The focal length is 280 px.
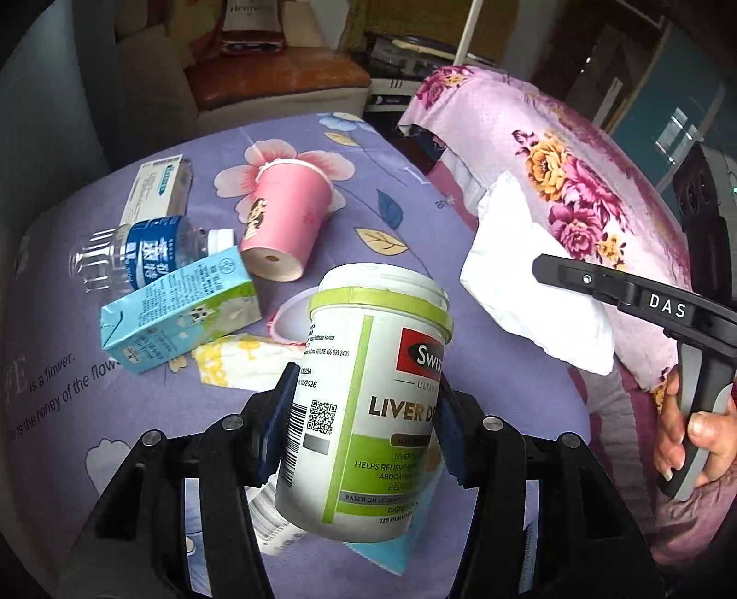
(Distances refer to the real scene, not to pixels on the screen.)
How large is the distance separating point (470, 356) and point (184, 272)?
23.7cm

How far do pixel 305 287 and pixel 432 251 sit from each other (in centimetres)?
13.3

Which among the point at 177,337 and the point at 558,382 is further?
the point at 558,382

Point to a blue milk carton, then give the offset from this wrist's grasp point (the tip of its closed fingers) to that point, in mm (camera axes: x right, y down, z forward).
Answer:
(179,309), offset (-114, -29, 22)

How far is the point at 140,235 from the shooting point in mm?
158

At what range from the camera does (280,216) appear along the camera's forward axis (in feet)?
0.645

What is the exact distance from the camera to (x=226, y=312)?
18.2 cm

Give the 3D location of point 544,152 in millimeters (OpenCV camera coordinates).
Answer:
(370, -296, 423)

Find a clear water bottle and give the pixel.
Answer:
(138, 253)

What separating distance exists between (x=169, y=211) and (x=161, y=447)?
0.809 ft

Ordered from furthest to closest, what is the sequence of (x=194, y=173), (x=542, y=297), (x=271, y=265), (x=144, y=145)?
(x=144, y=145) → (x=194, y=173) → (x=271, y=265) → (x=542, y=297)

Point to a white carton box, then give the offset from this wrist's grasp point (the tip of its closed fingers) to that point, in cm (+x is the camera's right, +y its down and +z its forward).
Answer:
(157, 189), offset (-21.9, -15.5, 10.1)

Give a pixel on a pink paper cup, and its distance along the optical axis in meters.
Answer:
(285, 226), 0.196 meters

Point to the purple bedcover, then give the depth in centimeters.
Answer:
[414, 193], 32.1 centimeters

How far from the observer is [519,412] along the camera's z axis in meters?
0.213

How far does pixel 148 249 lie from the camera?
0.520 ft

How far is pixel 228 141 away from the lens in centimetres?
31.6

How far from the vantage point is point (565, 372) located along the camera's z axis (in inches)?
9.53

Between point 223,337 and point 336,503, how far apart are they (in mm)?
161

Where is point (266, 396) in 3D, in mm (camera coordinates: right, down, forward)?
(-33, 34, 90)

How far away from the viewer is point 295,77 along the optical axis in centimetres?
70.4

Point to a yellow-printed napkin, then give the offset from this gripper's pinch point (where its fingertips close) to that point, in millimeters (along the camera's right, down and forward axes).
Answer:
(244, 362), offset (-79, 8, 50)

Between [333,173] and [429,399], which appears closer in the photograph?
[429,399]
